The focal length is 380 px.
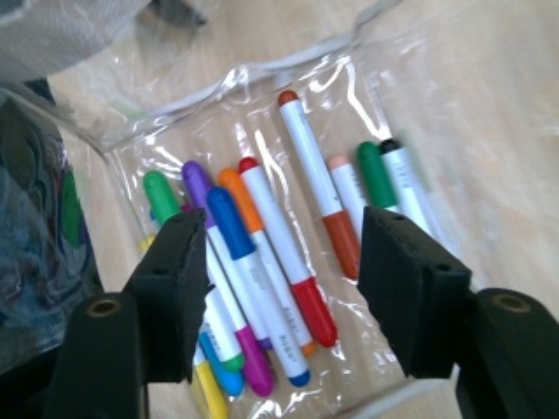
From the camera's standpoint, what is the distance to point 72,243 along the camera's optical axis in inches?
10.46

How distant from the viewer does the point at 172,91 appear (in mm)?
265

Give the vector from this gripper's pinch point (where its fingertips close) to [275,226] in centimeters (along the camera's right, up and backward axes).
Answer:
(-0.4, -0.4, -13.7)

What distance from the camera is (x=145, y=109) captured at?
0.261m

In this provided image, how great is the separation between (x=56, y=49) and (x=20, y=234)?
0.752 ft

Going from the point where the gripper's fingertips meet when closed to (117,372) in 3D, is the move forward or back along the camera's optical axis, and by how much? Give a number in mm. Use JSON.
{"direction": "back", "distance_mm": 60}

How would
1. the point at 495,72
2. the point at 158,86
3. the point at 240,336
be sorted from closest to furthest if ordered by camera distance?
the point at 240,336 → the point at 158,86 → the point at 495,72

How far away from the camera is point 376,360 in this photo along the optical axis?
264 mm

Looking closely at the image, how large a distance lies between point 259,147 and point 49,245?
17.6 cm

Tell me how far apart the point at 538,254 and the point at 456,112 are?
0.115 m

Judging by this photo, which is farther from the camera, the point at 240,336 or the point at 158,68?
the point at 158,68

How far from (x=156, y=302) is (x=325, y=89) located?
0.771ft

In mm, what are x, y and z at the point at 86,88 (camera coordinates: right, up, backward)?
(-137, 86, -260)

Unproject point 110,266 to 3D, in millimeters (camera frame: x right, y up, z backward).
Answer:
(-117, -39, -254)

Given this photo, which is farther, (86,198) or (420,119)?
(420,119)

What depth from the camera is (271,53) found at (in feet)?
0.897

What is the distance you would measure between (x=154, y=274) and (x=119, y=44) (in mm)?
250

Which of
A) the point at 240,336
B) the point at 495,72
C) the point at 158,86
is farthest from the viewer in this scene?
the point at 495,72

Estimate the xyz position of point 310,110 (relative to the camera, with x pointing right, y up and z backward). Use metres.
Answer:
(0.021, 0.070, -0.272)

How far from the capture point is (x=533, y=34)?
28.9 centimetres

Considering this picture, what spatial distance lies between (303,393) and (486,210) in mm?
181

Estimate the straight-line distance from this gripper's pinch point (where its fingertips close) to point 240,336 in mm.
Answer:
152

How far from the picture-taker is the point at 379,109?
0.276 metres

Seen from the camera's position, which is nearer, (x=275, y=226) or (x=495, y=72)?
(x=275, y=226)

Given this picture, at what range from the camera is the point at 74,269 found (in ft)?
0.882

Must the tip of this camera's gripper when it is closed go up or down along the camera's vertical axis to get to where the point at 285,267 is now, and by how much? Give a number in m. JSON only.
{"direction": "down", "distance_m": 0.032}

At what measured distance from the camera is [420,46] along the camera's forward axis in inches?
11.11
